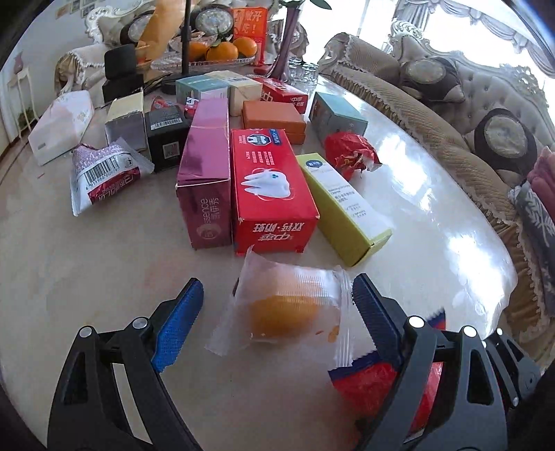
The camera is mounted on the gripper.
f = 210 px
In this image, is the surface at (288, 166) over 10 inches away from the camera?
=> no
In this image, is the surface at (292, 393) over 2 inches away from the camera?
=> yes
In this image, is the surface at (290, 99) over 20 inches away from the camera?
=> no
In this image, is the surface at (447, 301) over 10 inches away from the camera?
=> no
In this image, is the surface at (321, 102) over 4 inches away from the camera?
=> yes
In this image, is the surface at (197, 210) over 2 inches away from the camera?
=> yes
